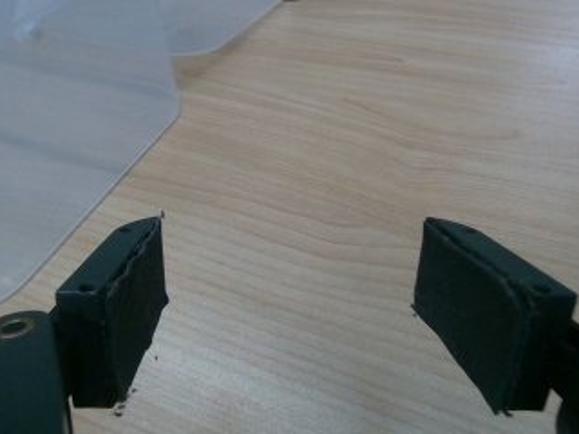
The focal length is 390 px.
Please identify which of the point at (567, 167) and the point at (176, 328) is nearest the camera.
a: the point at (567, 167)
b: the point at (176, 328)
b: the point at (176, 328)
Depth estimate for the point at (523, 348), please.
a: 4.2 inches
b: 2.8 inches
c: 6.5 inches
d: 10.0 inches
b: 2.8 inches
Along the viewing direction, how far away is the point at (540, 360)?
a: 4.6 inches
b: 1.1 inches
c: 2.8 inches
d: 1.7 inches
c: 2.8 inches
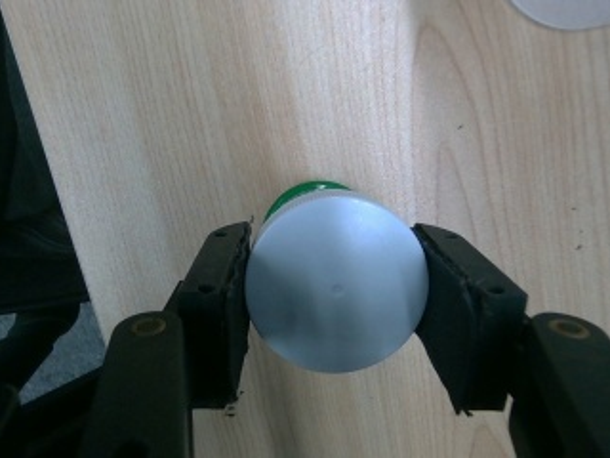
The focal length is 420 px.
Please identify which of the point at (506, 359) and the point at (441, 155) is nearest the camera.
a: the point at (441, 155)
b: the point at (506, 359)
b: the point at (506, 359)
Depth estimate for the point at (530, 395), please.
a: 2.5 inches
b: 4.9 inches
a: 2.5 inches
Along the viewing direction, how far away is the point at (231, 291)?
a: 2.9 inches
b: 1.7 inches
a: 2.9 inches
